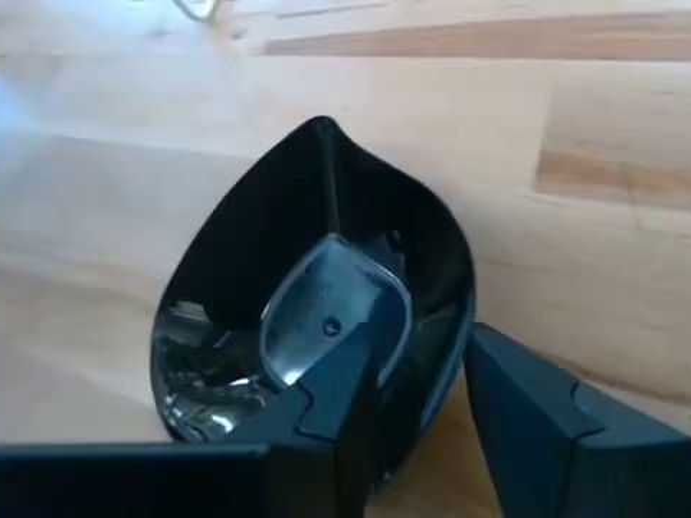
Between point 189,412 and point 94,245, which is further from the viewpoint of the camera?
point 94,245

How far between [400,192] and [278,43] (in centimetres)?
10.7

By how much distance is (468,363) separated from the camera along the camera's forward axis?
0.10 metres

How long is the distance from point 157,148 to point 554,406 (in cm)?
18.5

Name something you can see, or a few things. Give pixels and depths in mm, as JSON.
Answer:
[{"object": "glossy leaf-shaped plate", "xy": [310, 311], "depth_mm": 130}]

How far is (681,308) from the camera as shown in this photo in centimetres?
10.7

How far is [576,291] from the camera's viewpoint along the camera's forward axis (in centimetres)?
11.8

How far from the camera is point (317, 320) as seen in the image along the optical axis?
5.07 inches

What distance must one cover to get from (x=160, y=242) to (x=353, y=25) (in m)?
0.11

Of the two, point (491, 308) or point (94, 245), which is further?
point (94, 245)

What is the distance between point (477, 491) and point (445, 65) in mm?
130

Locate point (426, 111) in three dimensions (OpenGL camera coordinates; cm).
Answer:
(2.7, 4.9, -15.2)

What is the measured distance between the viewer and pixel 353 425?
0.223 ft

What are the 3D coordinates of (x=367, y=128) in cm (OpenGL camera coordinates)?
(0.8, 4.5, -15.9)

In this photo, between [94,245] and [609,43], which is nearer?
[609,43]

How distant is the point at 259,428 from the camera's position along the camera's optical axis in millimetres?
61

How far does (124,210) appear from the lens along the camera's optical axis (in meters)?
0.20

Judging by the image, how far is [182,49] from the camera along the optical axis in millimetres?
212
